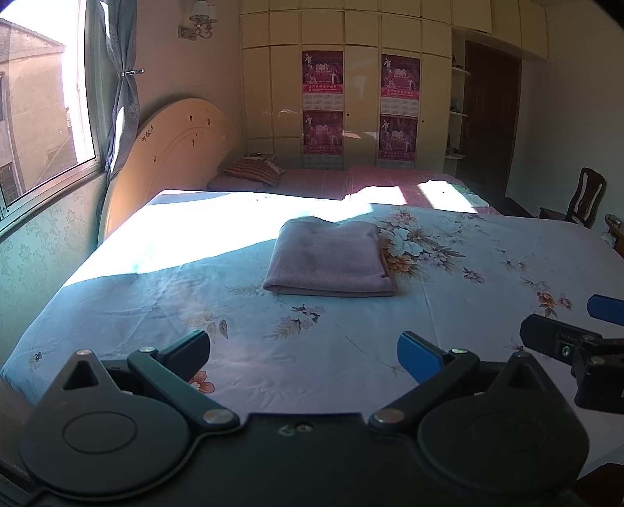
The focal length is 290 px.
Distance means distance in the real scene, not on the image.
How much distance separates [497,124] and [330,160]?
221.5 centimetres

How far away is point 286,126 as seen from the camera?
261.9 centimetres

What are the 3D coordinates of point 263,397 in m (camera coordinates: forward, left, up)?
(0.354, 0.056, -0.174)

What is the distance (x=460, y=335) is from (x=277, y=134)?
2.693m

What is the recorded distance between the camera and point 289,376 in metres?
0.386

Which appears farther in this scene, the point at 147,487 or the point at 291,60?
the point at 291,60

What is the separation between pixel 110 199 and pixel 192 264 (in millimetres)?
688

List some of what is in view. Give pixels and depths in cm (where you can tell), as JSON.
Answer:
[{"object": "cream wardrobe", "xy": [363, 98], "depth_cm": 240.6}, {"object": "striped pillow", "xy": [254, 172], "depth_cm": 193.6}, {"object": "small mauve garment", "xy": [328, 259], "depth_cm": 56.2}, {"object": "curved headboard", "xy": [176, 156], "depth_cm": 143.2}, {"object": "wooden chair", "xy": [585, 199]}, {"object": "floral bedsheet", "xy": [156, 296], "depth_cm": 51.9}]

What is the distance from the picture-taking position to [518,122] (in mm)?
2618

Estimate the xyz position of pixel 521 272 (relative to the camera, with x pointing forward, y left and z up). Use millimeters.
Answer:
(572, -530, -17)

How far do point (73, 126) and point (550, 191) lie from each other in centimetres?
398.5

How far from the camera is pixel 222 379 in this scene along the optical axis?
1.237 feet

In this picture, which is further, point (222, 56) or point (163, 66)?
point (222, 56)

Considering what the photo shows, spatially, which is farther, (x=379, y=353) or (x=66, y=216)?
(x=66, y=216)

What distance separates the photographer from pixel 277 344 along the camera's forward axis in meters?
0.435

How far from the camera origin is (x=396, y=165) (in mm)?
2740

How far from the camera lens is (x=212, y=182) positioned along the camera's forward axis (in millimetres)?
1893

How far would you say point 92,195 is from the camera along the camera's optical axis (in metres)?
0.912
